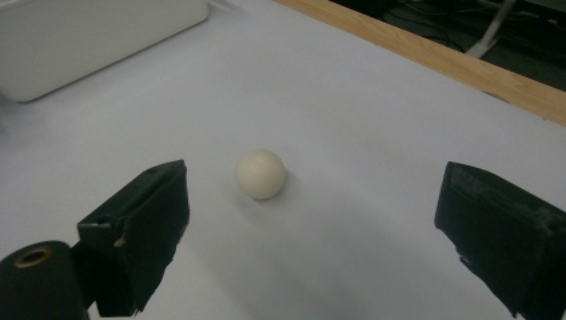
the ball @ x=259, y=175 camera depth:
21.9cm.
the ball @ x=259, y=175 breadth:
3.8cm.
